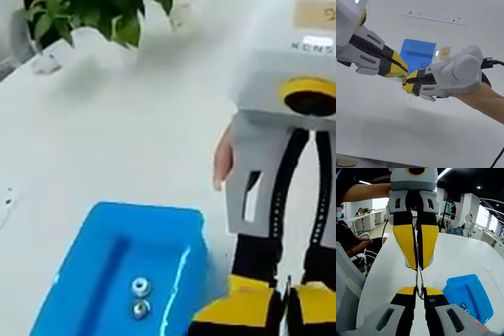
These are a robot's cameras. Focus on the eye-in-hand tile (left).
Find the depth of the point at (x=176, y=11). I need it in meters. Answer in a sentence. The range from the camera to the point at (x=176, y=11) is 0.819 m.
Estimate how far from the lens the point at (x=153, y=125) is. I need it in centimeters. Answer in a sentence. The point at (x=153, y=125) sits 53.5 cm from the camera.
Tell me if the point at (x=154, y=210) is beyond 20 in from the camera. No
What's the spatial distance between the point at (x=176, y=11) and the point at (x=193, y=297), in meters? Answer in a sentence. The estimated distance from the point at (x=193, y=297) to the point at (x=176, y=11) is 0.759 m.
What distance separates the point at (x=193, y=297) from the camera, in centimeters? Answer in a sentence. The point at (x=193, y=297) is at a depth of 27.1 cm.
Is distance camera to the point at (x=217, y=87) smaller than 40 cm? No
